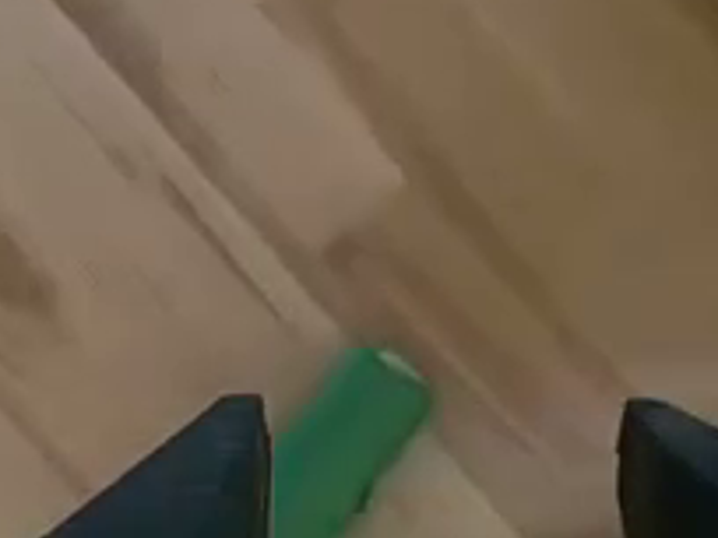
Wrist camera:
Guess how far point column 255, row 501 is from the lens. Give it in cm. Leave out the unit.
9.8

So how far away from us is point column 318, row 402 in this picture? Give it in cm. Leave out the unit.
32.6

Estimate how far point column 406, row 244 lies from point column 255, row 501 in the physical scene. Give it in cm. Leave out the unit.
23.4

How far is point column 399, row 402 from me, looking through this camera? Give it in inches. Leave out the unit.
12.6

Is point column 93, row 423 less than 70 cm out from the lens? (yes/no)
yes

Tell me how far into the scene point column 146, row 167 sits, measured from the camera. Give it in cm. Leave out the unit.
33.6

